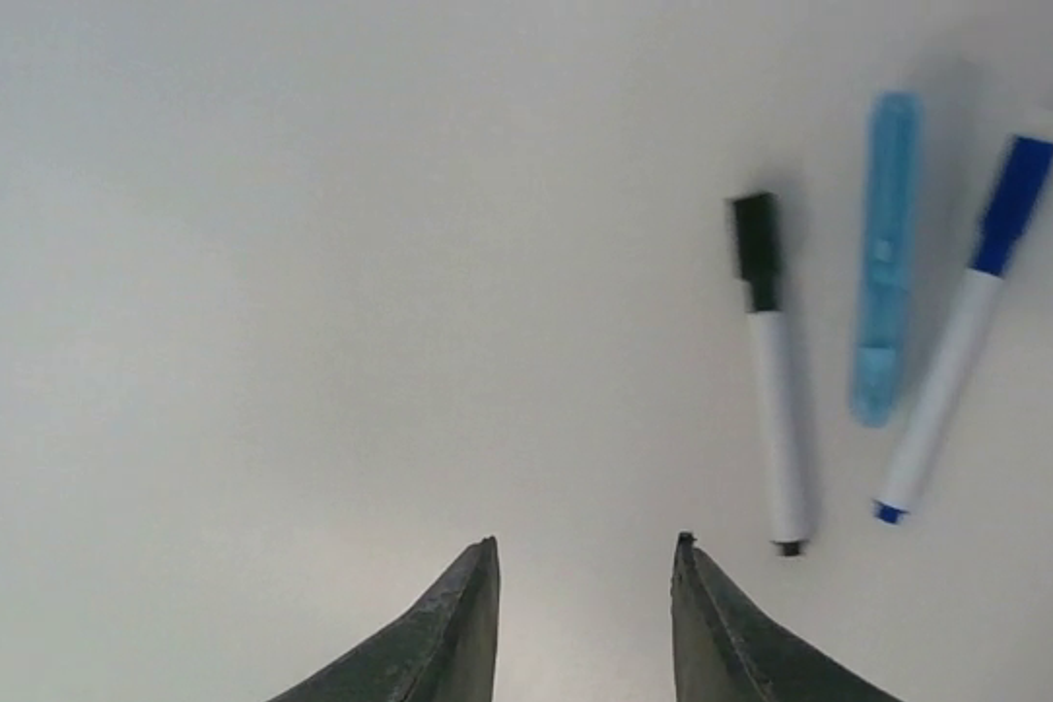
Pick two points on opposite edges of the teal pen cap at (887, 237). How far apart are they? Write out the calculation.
True size ~ 8.6 cm
Endpoints: (873, 427), (898, 91)
Apparent size = sqrt((898 - 873)**2 + (427 - 91)**2) = 337 px
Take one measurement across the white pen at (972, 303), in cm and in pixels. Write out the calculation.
True size ~ 11.5 cm
Endpoints: (886, 522), (1049, 111)
Apparent size = sqrt((1049 - 886)**2 + (522 - 111)**2) = 442 px
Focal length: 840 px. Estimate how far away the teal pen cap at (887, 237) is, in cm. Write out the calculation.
Distance = focal length * true size / apparent size = 840 * 8.6 / 337 = 21.4 cm
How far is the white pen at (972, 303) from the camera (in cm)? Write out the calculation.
Distance = focal length * true size / apparent size = 840 * 11.5 / 442 = 21.9 cm
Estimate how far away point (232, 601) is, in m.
0.333
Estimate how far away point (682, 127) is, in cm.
24.9
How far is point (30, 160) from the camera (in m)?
0.349
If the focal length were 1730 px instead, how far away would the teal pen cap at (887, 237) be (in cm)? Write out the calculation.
Distance = focal length * true size / apparent size = 1730 * 8.6 / 337 = 44.1 cm
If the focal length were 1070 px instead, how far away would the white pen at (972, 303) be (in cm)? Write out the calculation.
Distance = focal length * true size / apparent size = 1070 * 11.5 / 442 = 27.8 cm
